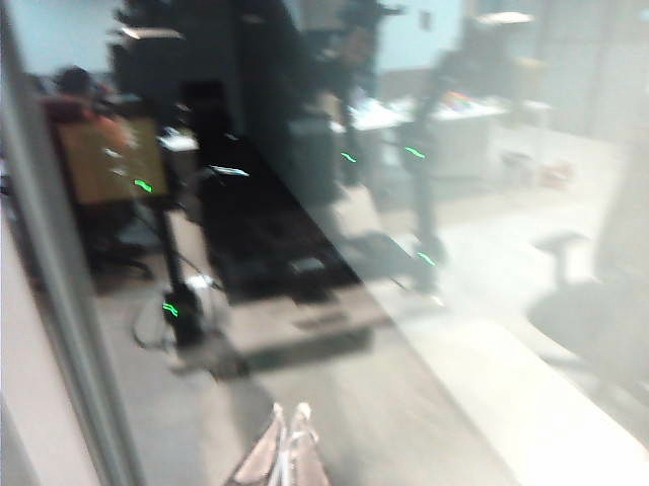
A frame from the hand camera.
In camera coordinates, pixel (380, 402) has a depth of 90 cm.
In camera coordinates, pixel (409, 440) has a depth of 82 cm.
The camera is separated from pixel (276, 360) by 103 cm.
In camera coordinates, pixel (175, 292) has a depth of 100 cm.
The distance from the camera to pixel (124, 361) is 106 cm.
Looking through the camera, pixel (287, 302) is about 122 cm away.
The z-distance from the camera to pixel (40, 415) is 31 cm.
